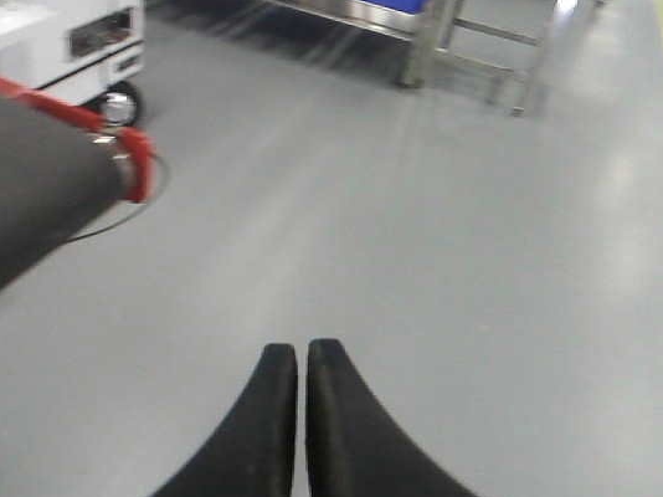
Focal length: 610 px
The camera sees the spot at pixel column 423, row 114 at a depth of 2.70 m.
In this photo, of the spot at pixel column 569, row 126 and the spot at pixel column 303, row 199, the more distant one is the spot at pixel column 569, row 126.
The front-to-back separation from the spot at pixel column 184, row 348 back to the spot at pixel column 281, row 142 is 0.85 m.
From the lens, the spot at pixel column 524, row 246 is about 2.03 m away.
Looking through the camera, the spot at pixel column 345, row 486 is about 0.07 m away.
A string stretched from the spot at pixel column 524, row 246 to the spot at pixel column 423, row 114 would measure 0.91 m.
